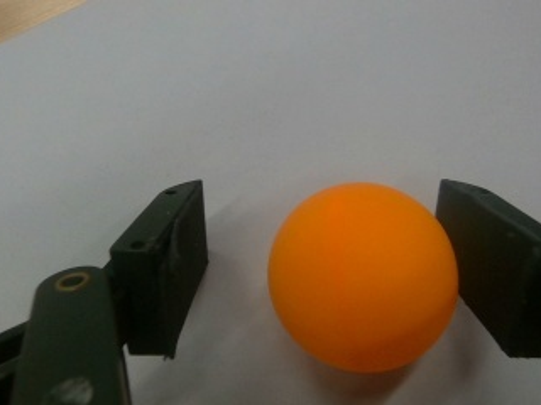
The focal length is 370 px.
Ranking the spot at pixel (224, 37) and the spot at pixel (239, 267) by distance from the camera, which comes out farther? the spot at pixel (224, 37)
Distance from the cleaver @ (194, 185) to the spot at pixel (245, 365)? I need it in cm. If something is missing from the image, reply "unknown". unknown
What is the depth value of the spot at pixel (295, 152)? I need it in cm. 12cm
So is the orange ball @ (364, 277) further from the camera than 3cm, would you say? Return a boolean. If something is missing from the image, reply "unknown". true
